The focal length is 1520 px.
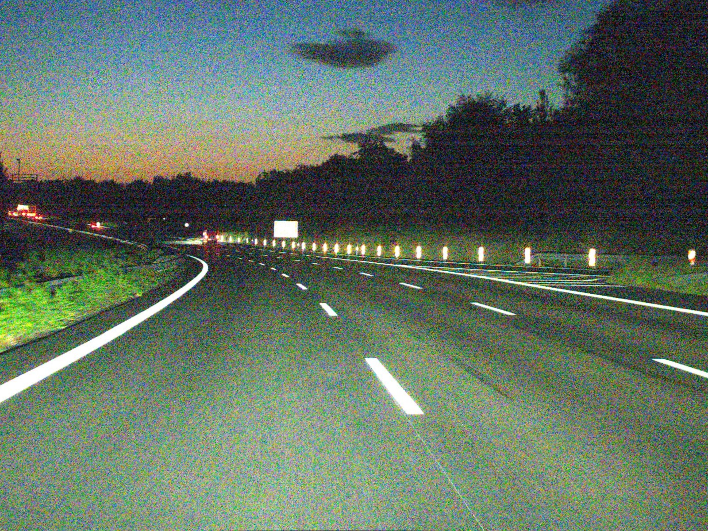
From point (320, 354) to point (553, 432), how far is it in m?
8.39

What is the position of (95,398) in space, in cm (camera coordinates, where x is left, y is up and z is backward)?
(251, -128, -1467)

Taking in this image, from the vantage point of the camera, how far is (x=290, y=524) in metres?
8.27

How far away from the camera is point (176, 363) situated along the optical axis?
18.8 m

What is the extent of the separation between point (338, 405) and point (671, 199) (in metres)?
58.6

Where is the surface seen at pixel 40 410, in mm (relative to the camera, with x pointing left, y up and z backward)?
(2801, -1290, -13497)

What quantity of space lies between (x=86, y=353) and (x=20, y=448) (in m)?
9.42

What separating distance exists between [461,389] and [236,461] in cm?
562

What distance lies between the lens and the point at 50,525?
26.5 ft

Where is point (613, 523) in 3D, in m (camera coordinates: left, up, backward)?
(-1.41, -1.39, -8.27)

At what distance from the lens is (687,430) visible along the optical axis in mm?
12532

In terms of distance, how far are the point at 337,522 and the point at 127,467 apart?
2.36 metres

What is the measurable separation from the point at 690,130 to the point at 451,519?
65.7 metres

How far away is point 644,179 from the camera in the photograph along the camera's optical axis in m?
74.0

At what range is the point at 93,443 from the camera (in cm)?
1132

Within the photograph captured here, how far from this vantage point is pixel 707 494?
9.43 metres

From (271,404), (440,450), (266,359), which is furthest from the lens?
(266,359)

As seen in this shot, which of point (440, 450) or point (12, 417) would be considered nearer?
point (440, 450)

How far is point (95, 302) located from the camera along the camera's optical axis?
33490 millimetres

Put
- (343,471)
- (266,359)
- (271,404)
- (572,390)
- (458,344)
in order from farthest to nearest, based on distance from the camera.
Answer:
(458,344) → (266,359) → (572,390) → (271,404) → (343,471)

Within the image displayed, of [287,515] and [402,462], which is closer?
[287,515]

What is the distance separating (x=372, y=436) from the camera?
39.3ft

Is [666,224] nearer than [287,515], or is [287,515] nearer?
[287,515]
